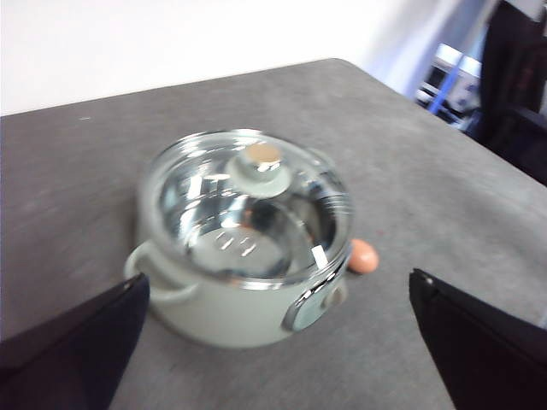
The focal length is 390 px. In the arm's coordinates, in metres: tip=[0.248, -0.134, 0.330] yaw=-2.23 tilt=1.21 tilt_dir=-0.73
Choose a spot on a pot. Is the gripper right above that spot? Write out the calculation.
Pot: at (244, 299)
Going straight down, the gripper lands: below the picture
Offset right in the picture ≈ 0.003 m
Offset up in the picture ≈ 0.129 m
Picture right, in the arm's axes = (cos(yaw), sin(yaw)) = (cos(-2.23), sin(-2.23)) = (-0.612, -0.790)
Picture up, in the arm's axes = (-sin(yaw), cos(yaw)) = (0.790, -0.612)
Move = offset right · picture right + offset up · picture up = 0.003 · (-0.612, -0.790) + 0.129 · (0.790, -0.612) = (0.100, -0.081) m
New position = tip + move = (0.248, -0.134) + (0.100, -0.081) = (0.348, -0.215) m
Distance to move = √(0.100² + (-0.081)²) = 0.129 m
Lined up (within 0.02 m)? 0.129 ≥ 0.02, so no
